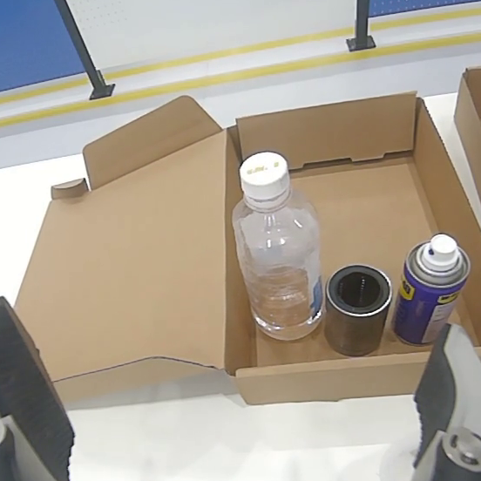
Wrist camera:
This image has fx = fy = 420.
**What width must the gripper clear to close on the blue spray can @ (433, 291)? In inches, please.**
1.7

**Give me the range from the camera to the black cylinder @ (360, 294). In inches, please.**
13.2

